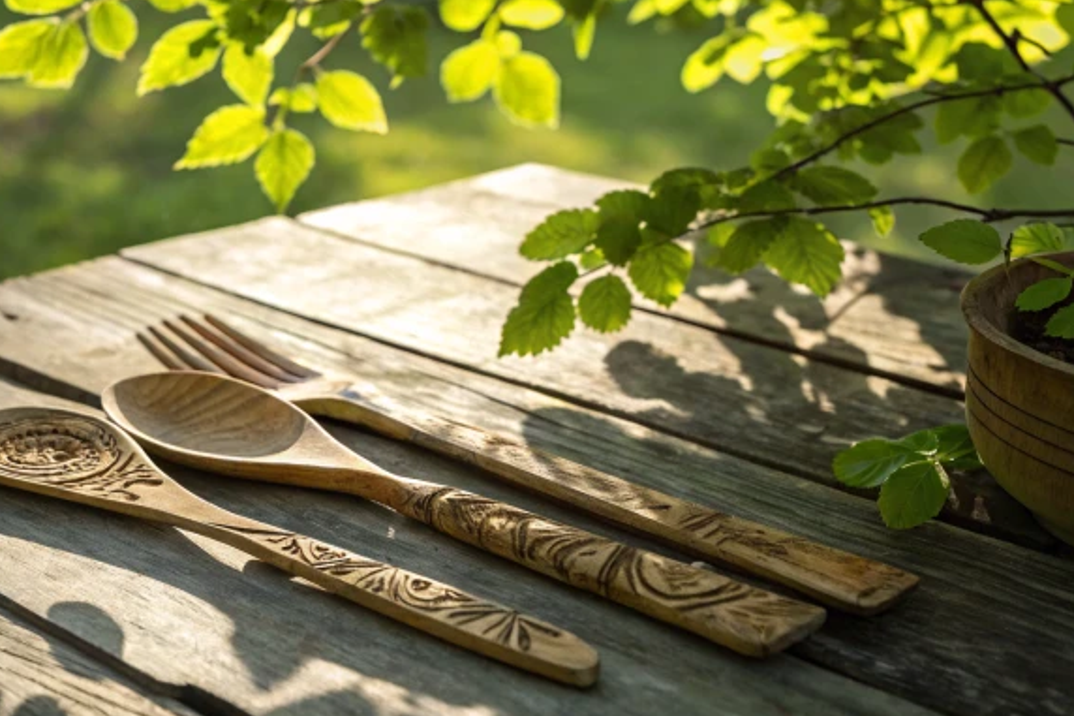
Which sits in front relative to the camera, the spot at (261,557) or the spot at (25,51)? the spot at (261,557)
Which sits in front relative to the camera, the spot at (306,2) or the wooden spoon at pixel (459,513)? the wooden spoon at pixel (459,513)
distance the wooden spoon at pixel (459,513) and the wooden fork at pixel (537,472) approx. 1.6 in
